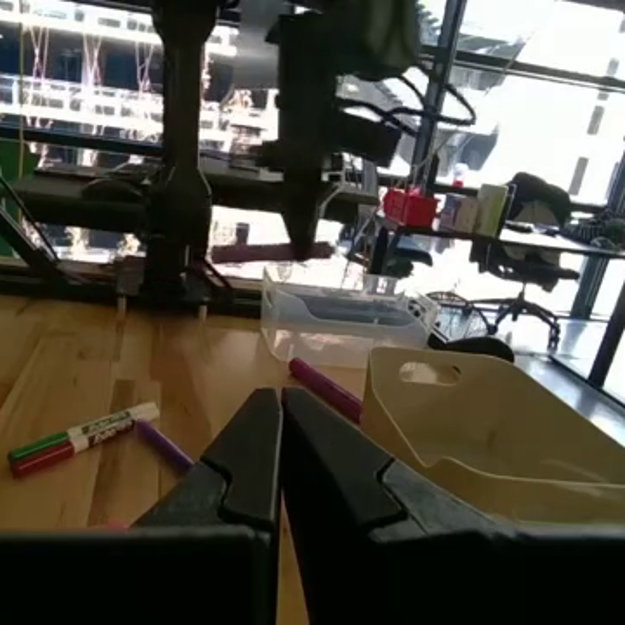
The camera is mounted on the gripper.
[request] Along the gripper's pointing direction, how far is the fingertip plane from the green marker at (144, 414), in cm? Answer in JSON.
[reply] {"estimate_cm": 32}
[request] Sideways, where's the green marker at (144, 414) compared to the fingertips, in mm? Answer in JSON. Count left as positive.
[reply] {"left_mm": 84}
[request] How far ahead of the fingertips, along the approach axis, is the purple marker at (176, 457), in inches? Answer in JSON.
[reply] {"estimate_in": 10}
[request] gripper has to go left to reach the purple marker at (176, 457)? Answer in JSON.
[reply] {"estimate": true}
